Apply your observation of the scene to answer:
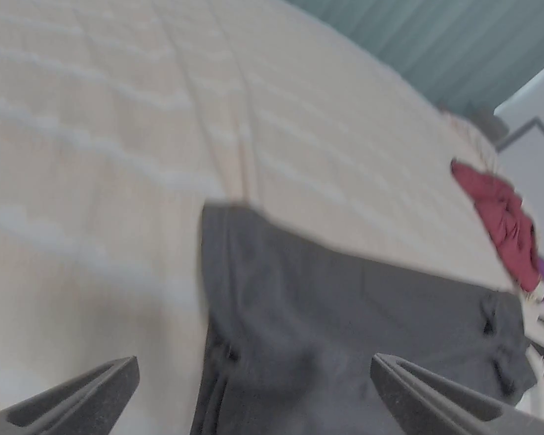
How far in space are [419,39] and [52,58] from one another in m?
1.757

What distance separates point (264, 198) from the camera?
21.0cm

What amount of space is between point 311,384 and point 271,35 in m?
0.609

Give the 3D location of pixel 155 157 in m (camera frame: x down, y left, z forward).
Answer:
(-0.045, 0.085, 0.176)

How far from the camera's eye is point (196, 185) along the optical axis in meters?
0.177

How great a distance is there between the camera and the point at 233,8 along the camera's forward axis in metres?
0.507

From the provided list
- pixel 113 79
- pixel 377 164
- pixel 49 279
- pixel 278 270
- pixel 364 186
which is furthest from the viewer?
pixel 377 164

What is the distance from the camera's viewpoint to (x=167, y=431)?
0.303 feet

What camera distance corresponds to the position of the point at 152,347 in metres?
0.112

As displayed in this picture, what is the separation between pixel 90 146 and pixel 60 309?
0.114 meters

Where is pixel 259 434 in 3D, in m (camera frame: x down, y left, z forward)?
(0.113, 0.004, 0.106)

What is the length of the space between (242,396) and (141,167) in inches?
6.31

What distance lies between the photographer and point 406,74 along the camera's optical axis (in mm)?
1431

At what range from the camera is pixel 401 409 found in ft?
0.214

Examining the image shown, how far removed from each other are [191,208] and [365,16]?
160.9 centimetres

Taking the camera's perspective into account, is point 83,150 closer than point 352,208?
Yes

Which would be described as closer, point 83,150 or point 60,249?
point 60,249

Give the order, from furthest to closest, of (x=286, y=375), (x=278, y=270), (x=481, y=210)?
1. (x=481, y=210)
2. (x=278, y=270)
3. (x=286, y=375)

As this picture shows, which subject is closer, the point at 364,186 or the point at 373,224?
the point at 373,224

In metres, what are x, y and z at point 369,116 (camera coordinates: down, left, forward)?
(-0.199, -0.191, 0.476)

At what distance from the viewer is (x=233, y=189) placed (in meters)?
0.196

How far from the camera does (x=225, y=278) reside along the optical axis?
0.488ft

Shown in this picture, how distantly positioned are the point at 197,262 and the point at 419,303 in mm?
228
